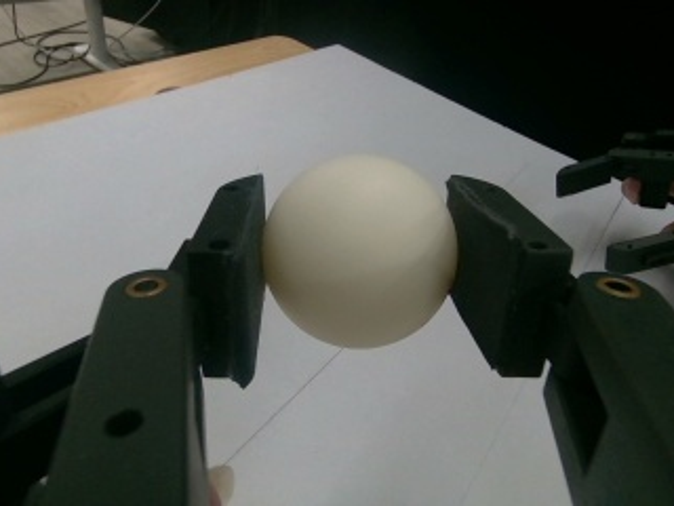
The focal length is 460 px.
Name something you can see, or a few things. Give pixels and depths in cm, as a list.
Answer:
- ball (361, 249): 9.5 cm

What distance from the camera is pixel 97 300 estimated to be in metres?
0.250

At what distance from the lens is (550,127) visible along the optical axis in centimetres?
103.6

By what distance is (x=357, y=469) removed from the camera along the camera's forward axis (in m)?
0.214

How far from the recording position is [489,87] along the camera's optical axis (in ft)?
3.726

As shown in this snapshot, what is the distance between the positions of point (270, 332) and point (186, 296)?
0.189 metres

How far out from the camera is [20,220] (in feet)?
0.922

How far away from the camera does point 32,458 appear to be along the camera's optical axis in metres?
0.064

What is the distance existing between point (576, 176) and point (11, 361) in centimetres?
38.7

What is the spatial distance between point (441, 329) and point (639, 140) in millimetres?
220

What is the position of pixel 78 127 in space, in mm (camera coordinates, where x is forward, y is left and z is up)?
(364, 210, 102)

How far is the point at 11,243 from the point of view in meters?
0.266

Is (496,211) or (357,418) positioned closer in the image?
(496,211)

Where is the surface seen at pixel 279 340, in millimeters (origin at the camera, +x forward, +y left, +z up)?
(257, 33, -49)

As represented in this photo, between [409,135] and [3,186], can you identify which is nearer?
[3,186]

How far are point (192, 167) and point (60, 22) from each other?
229.7cm

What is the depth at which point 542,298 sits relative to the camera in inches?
3.29
